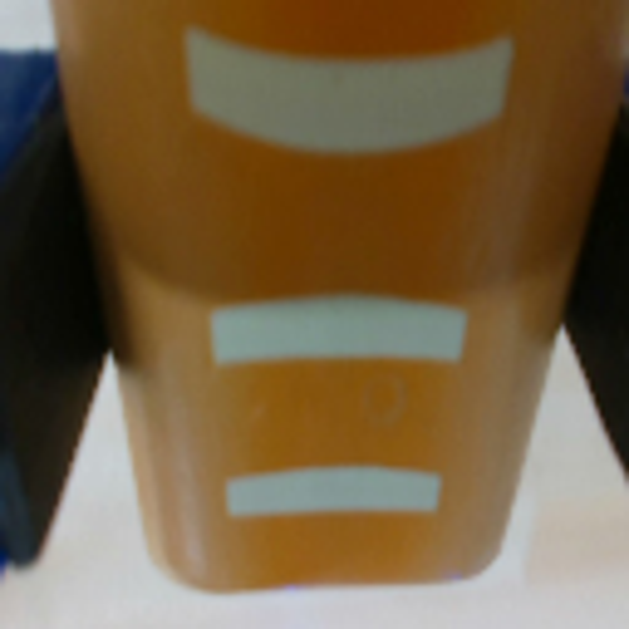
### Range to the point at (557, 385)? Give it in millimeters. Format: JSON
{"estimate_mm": 171}

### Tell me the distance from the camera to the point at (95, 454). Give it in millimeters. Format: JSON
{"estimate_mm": 173}

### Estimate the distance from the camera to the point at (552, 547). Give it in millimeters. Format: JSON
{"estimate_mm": 209}

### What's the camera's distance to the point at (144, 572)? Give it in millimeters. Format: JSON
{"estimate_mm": 202}

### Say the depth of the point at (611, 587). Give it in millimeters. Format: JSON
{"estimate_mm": 223}

